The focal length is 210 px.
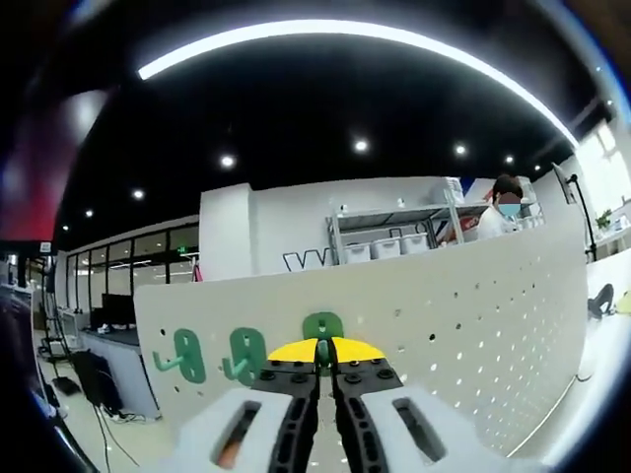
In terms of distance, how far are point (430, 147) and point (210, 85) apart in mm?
3048

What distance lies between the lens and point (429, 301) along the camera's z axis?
0.428 feet

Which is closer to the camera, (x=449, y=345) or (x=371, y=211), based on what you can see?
(x=449, y=345)

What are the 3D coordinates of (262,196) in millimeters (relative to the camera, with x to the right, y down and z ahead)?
(-814, -622, 2792)

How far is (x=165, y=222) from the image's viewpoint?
2.996 m

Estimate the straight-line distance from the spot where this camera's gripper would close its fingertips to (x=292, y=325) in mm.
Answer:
16

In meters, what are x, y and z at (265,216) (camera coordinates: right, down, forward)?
(-0.742, -0.333, 2.721)

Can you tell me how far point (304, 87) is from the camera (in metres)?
1.711

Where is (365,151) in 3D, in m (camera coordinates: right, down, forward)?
(0.619, -1.255, 2.680)

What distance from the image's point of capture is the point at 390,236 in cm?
272.1

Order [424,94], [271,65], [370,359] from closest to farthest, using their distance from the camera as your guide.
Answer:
1. [370,359]
2. [271,65]
3. [424,94]

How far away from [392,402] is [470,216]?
3.507 meters

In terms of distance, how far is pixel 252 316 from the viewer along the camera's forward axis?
12.6 cm

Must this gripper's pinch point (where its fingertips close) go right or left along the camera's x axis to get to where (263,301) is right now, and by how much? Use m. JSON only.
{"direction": "left", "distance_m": 0.035}

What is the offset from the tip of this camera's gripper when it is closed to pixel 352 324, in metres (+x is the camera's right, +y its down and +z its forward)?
(0.023, 0.004, 0.002)

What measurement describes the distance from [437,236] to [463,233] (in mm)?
514

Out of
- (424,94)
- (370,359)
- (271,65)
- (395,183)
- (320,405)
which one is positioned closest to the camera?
(370,359)

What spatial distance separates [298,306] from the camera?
0.422ft

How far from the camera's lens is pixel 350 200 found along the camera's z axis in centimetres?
282.4

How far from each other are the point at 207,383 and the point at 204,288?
0.249ft

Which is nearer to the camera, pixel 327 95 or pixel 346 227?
pixel 327 95

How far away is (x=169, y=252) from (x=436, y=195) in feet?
14.283

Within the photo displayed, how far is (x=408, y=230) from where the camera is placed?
9.051ft

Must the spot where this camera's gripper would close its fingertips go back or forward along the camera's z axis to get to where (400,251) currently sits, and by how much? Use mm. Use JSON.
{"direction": "forward", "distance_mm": 1988}

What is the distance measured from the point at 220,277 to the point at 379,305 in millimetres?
2456

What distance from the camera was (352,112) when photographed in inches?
82.49

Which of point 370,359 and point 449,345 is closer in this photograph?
point 370,359
